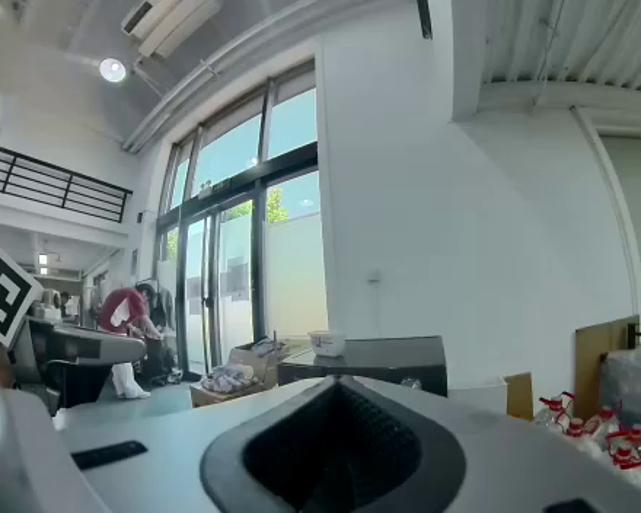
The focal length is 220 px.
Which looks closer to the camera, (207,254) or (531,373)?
(531,373)

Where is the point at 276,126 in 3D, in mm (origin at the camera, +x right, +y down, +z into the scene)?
(-632, -1795, 2813)

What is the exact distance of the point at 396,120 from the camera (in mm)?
1603

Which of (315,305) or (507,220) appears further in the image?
(315,305)

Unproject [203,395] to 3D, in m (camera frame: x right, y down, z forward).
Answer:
(-0.881, 0.994, 1.344)

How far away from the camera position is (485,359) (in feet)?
3.497

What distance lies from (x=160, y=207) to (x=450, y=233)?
5008 mm

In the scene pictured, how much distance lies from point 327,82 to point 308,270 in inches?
79.50

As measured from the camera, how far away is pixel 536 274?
0.998 meters

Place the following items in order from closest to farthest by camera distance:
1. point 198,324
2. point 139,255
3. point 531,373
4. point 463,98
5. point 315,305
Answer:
point 531,373, point 463,98, point 315,305, point 198,324, point 139,255

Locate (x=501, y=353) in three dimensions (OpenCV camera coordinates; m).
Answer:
(1.124, 0.594, 1.024)

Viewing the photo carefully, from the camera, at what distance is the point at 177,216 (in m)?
3.518

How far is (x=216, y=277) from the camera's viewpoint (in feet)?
9.261

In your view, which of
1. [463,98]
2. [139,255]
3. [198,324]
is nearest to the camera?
[463,98]

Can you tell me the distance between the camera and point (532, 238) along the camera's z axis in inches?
41.07

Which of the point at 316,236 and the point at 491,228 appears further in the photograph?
the point at 316,236

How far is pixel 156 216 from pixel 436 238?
16.152ft

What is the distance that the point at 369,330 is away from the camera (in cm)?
145.4

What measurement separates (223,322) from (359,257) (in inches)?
81.46

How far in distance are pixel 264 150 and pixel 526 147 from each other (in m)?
2.767

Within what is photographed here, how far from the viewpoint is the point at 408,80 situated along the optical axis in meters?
1.608

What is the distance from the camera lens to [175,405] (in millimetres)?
1913

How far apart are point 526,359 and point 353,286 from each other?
1281 millimetres
